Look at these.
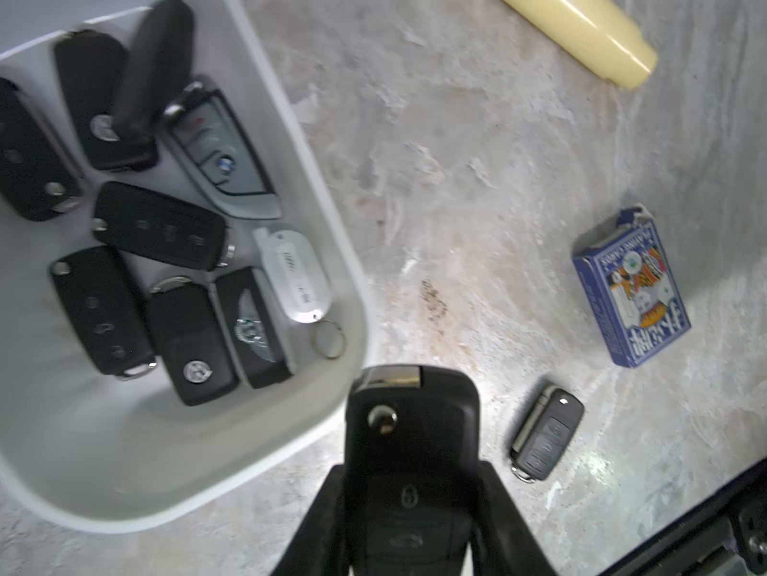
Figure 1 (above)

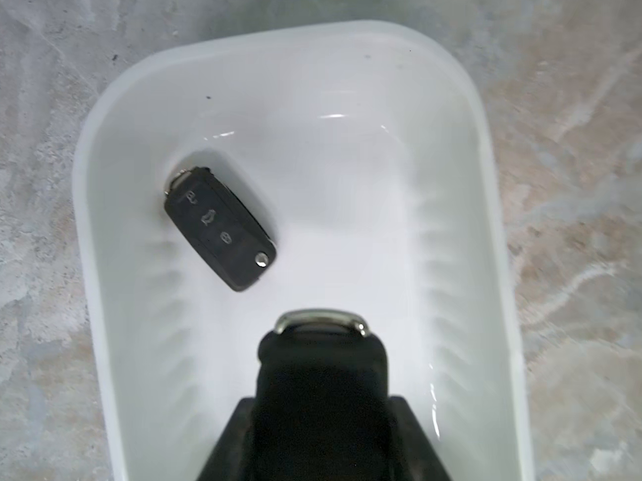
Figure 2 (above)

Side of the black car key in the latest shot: left.
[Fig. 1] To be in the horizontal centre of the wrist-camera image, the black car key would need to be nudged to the right.
